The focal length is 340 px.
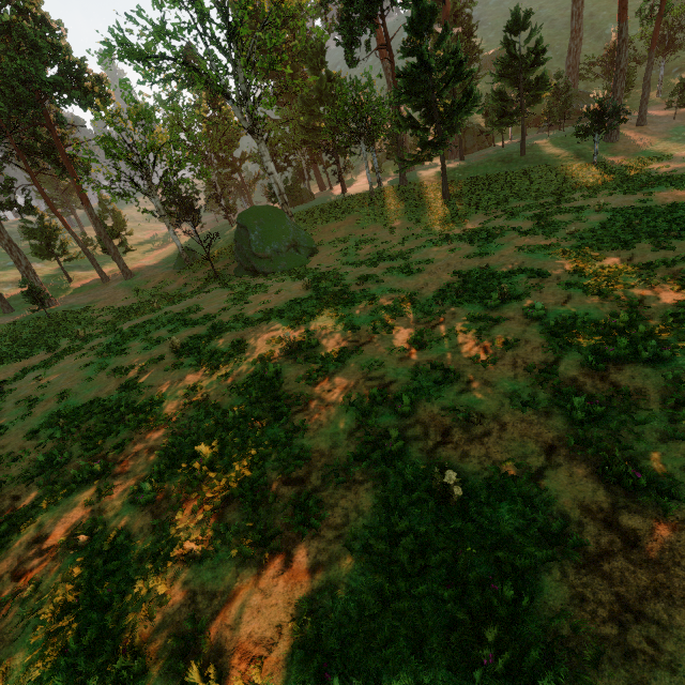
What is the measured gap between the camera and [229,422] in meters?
10.4

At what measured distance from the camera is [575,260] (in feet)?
51.5

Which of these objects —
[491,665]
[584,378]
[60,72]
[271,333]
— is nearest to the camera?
[491,665]

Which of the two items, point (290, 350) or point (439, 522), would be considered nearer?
point (439, 522)

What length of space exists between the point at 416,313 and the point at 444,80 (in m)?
22.3

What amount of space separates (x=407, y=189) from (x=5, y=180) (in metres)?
39.0

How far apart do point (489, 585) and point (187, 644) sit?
4.89 metres

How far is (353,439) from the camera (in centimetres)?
877

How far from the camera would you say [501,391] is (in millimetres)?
9078

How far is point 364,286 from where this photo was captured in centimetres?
1933

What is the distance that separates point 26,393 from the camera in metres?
16.2

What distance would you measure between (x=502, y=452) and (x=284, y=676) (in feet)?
17.9

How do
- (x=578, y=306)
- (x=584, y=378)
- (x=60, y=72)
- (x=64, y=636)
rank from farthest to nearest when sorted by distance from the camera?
(x=60, y=72), (x=578, y=306), (x=584, y=378), (x=64, y=636)

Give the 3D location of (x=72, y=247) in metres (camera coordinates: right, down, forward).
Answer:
(-44.26, -15.51, 56.09)

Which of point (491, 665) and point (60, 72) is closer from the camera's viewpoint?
point (491, 665)

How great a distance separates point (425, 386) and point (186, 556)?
699 centimetres

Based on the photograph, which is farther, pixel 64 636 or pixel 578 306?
pixel 578 306

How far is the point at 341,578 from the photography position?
5.89 metres

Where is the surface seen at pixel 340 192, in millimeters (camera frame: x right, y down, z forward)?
(-227, -21295, 48500)

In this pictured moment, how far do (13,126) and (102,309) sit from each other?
64.8 ft

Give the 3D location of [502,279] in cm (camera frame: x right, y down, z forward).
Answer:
(747, -292, 1600)

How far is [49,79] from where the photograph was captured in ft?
92.7

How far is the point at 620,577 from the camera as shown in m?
4.82
